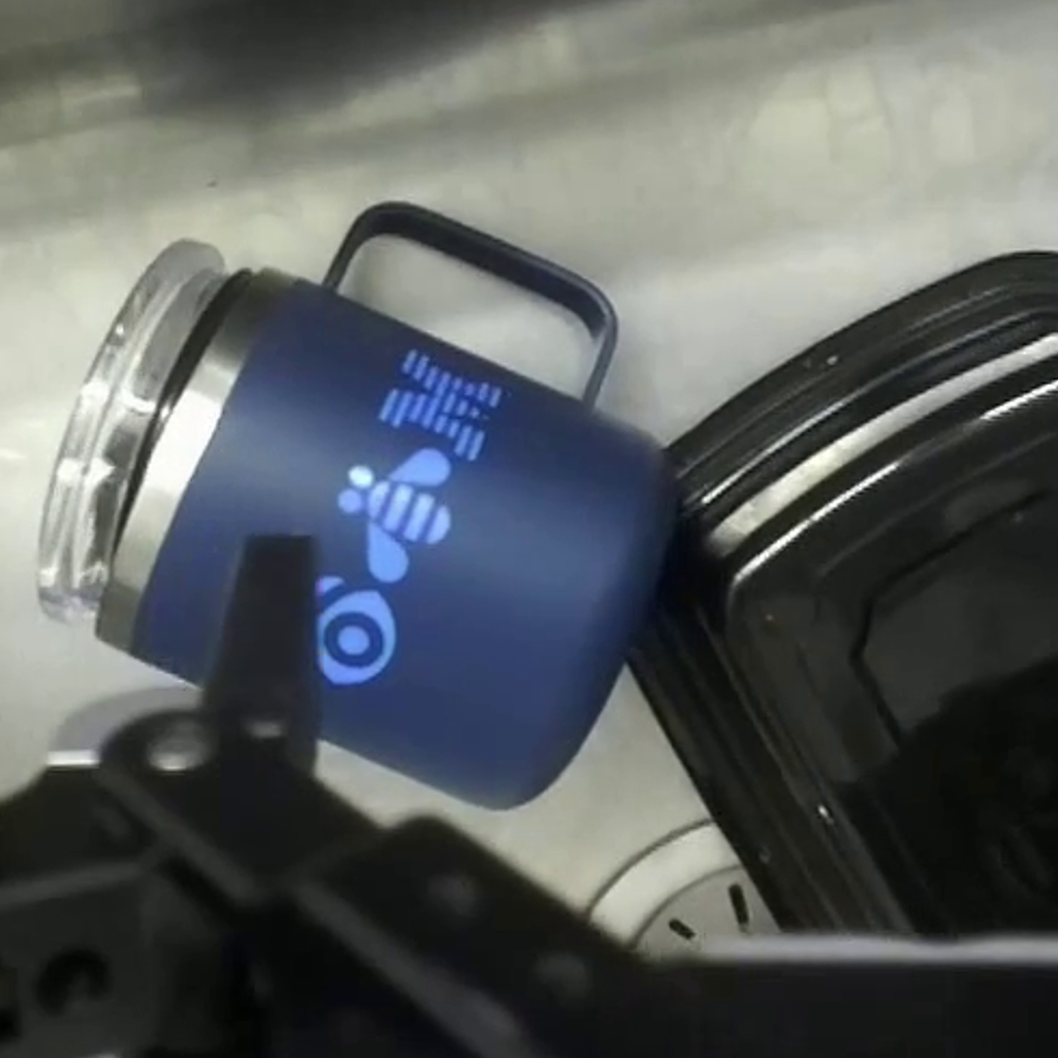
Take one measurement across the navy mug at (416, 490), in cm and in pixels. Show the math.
Real size ≈ 12.2 cm
Edges: (98, 354), (654, 593)
Apparent size = sqrt((654 - 98)^2 + (593 - 354)^2) = 605 px
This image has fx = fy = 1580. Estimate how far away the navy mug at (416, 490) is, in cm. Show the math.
Distance from the camera = focal length * real size / apparent size = 1580 * 12.2 / 605 = 31.9 cm
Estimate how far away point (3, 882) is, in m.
0.11
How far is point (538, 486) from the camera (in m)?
0.31
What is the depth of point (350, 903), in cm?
9.1
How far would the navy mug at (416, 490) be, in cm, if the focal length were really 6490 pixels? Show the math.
Distance from the camera = focal length * real size / apparent size = 6490 * 12.2 / 605 = 130.9 cm
